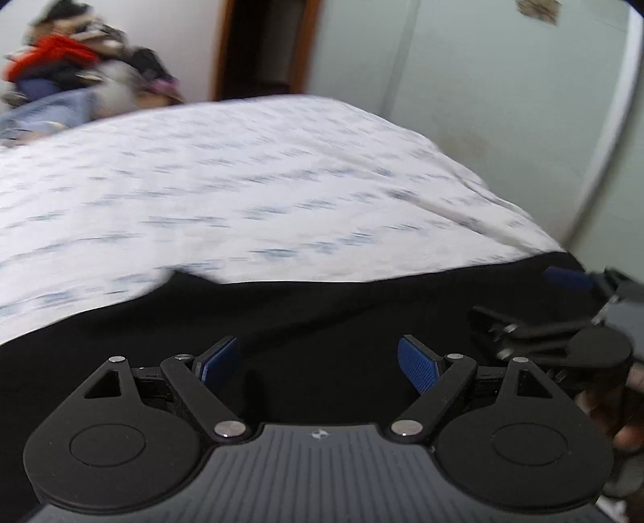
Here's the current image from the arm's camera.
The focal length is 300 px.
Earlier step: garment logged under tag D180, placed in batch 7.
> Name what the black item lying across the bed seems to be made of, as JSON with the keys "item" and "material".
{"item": "black item on the bed", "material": "fabric"}
> Distance to the spot at pixel 488,270 exceeds distance to the spot at pixel 139,301 by how much? Answer in cm.
Approx. 10.7 cm
> How much distance separates the camera from the spot at pixel 517,147? Answer in cm.
Approx. 59.4 cm
> How far back is the spot at pixel 217,58 relative to the spot at pixel 361,37, as seen by the camera? Answer in cm.
Approx. 103.8 cm
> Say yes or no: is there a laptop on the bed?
No, there isn't.
> Need depth of the white patterned sheet at 242,181 from the camera. Answer in cm.
Approx. 33.3 cm
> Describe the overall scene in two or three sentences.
A bed covered with a white sheet that has a blue-grey pattern fills the middle of the view, with a piece of black fabric lying across its near side. A pile of assorted clothes sits at the far left, near a doorway and pale wall panels. A dark gripper with blue pads is at the bottom, and part of another similar device is at the right.
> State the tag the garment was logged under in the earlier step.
The garment was logged under tag D180.
